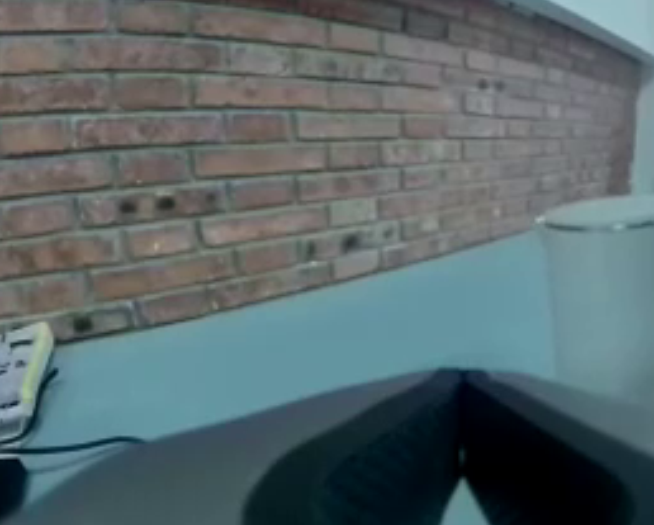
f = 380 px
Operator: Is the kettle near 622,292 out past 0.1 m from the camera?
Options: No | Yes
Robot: Yes
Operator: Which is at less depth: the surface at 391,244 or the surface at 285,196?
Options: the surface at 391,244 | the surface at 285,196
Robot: the surface at 285,196
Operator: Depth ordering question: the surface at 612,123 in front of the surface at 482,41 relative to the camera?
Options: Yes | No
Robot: No
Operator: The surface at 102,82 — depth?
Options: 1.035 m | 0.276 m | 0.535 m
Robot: 0.535 m
